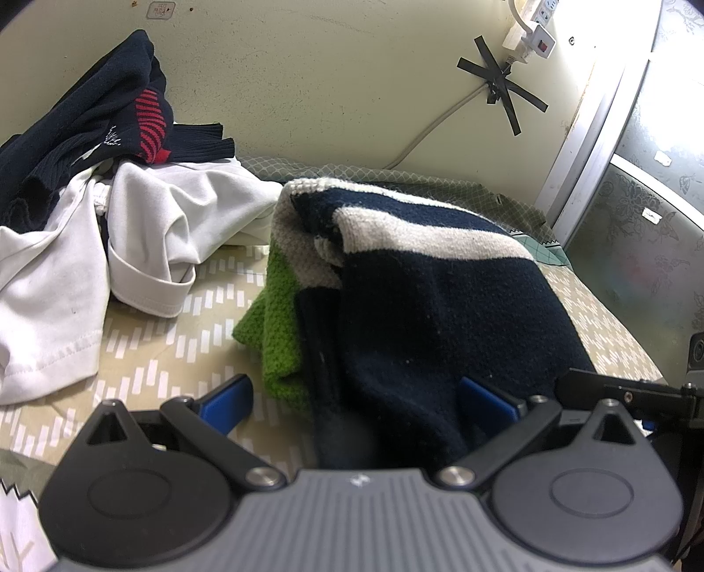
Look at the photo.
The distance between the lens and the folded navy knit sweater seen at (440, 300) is 14.3 cm.
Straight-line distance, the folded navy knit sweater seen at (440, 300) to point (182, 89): 39.3 cm.
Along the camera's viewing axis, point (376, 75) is 37.7 cm out.
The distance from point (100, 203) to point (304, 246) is 13.9 cm.
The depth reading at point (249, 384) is 13.6 cm.
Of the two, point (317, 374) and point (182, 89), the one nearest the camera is point (317, 374).
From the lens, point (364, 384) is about 12.4 cm away.
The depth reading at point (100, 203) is 15.1 cm.
